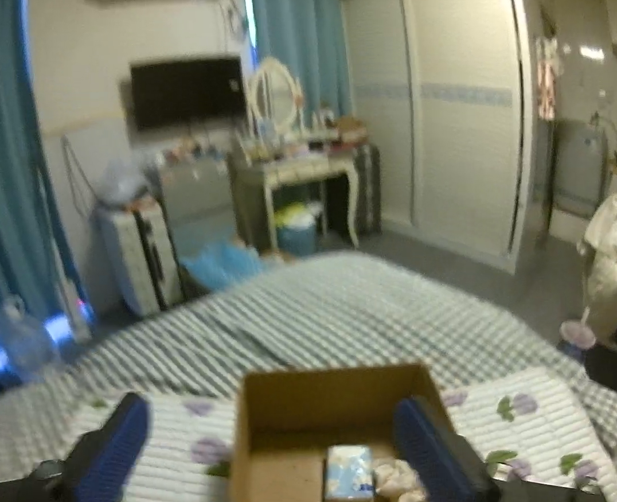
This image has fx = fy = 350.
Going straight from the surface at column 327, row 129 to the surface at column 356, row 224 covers 0.7 m.
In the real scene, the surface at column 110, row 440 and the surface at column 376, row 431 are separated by 0.4 m, point to point.
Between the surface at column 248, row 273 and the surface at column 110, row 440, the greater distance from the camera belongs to the surface at column 248, row 273.
